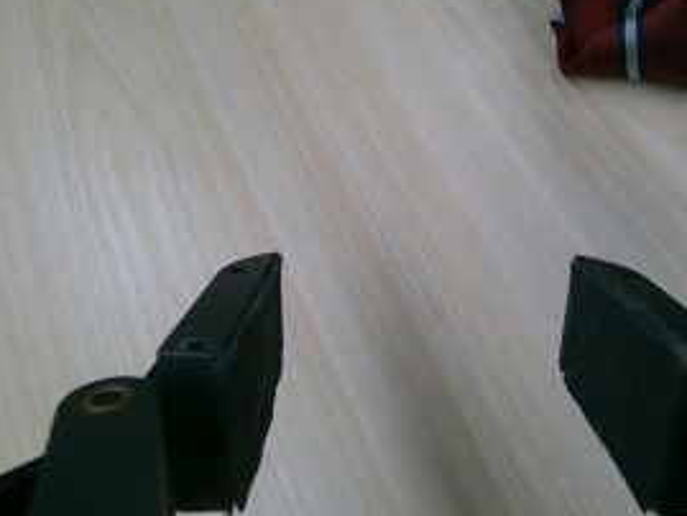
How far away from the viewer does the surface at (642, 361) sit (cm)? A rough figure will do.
Around 8 centimetres.

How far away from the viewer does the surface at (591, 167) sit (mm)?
About 172 millimetres from the camera.

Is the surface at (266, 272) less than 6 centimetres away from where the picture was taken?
no

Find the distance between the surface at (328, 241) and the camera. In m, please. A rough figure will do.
Its depth is about 0.18 metres.

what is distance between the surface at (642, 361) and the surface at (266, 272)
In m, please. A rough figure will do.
Straight line: 0.06 metres.

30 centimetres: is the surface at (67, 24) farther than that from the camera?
no

